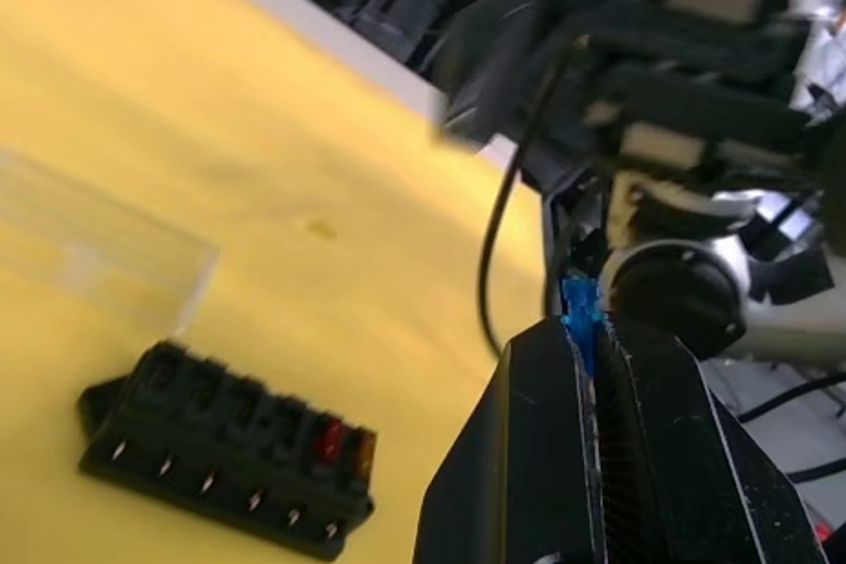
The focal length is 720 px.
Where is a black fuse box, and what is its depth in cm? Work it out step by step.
Position in the image: (185, 431)
Edge pixels: (85, 392), (369, 496)
Size in pixels = sqrt((369 - 85)^2 + (496 - 392)^2) = 302 px
Real size: about 10.0 cm
Distance from the camera = focal length * real size / size in pixels = 720 * 10.0 / 302 = 23.8 cm
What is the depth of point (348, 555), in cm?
26.3
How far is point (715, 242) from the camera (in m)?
0.312
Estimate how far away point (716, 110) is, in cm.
17.1
